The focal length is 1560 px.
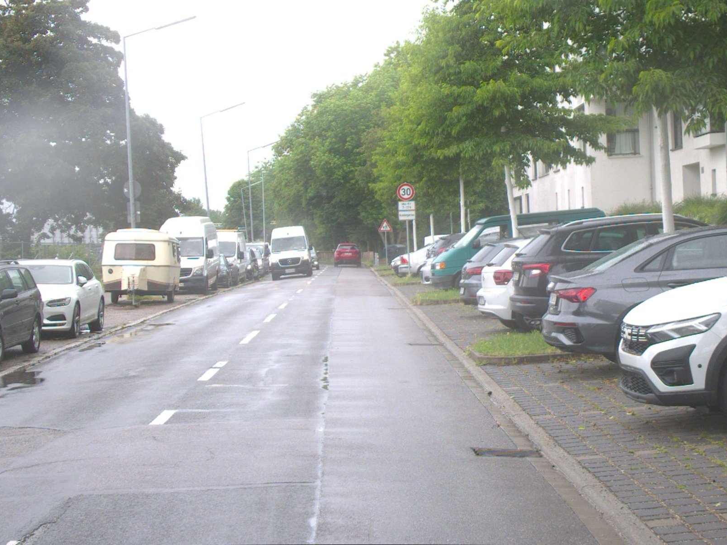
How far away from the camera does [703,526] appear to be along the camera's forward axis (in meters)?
8.37

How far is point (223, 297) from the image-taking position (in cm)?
5845

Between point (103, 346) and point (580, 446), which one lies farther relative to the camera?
point (103, 346)

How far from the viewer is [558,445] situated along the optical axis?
12.1 meters

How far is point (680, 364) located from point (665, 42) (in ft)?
22.3

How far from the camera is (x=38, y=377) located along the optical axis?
22253 mm

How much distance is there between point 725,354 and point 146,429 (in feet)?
17.1

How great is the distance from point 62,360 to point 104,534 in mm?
16408

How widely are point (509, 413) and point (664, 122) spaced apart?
438 centimetres

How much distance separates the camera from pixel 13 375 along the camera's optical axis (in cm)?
2225

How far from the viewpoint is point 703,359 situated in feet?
35.8

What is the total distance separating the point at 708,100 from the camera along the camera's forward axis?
17.2m

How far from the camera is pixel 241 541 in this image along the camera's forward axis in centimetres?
808

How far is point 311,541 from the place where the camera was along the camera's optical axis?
8024 mm

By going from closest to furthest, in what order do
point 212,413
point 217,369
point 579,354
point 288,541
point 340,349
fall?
1. point 288,541
2. point 212,413
3. point 579,354
4. point 217,369
5. point 340,349

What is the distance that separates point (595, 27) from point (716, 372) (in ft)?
25.6

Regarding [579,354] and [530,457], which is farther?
[579,354]

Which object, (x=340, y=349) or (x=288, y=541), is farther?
(x=340, y=349)

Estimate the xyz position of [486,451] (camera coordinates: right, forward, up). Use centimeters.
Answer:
(95, 1201, -137)

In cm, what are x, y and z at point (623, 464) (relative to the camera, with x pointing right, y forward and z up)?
(182, 1093, -134)

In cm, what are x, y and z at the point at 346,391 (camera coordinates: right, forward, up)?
(-19, 1712, -130)

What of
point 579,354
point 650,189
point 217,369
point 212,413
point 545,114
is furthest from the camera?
point 650,189

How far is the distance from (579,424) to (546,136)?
947 inches
